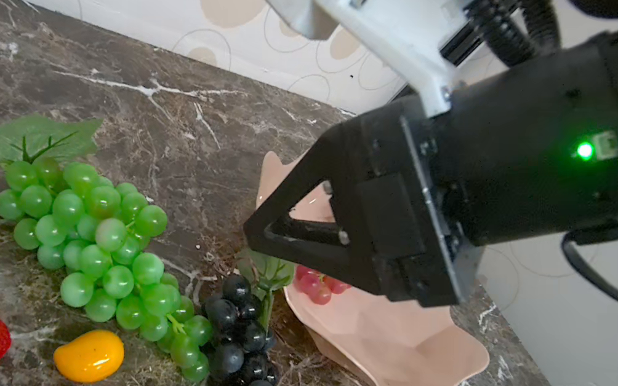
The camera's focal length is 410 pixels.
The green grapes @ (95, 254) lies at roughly 215 millimetres from the camera.
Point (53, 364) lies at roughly 204 millimetres from the camera.
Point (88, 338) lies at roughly 209 millimetres from the camera.
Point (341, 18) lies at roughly 173 millimetres from the camera.
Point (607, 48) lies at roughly 151 millimetres from the camera.
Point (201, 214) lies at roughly 370 millimetres from the camera.
